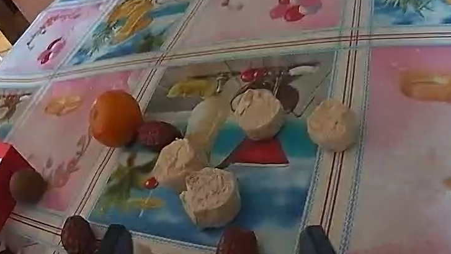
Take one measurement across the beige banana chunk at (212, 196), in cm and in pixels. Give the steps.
True size ≈ 2.5 cm
Edge pixels: (184, 208), (237, 187)
Size in pixels = √((237 - 184)² + (208 - 187)²) = 57 px
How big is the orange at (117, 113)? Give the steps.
True size ≈ 3.3 cm
Edge pixels: (102, 143), (128, 93)
Size in pixels = √((128 - 102)² + (143 - 93)²) = 56 px
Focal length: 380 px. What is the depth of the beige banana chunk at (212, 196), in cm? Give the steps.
Distance from the camera = focal length × true size / size in pixels = 380 × 2.5 / 57 = 16.7 cm
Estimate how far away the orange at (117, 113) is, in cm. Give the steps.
Distance from the camera = focal length × true size / size in pixels = 380 × 3.3 / 56 = 22.4 cm
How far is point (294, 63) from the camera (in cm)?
21.3
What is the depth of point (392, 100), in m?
0.169
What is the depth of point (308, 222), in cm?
14.9
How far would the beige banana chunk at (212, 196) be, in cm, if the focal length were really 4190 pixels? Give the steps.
Distance from the camera = focal length × true size / size in pixels = 4190 × 2.5 / 57 = 183.8 cm
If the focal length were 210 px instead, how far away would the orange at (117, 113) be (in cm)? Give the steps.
Distance from the camera = focal length × true size / size in pixels = 210 × 3.3 / 56 = 12.4 cm
